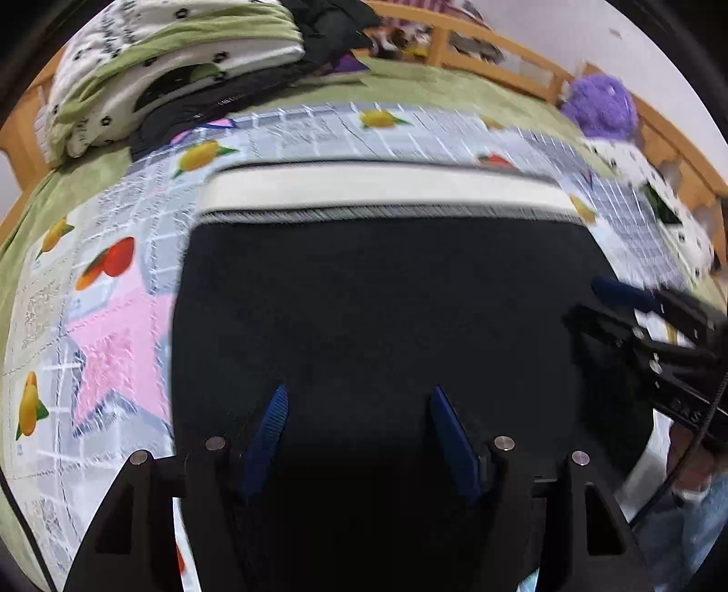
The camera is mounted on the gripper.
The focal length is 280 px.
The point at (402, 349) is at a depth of 4.9 in.
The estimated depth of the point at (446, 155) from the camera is 11.9 in.
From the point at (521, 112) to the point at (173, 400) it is 39.9 in.
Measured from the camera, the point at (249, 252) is 5.5 in away.
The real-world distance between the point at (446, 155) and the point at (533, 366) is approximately 11.5 in.
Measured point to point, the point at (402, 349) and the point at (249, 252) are 3.7 in apart.
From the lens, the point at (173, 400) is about 4.4 in away.
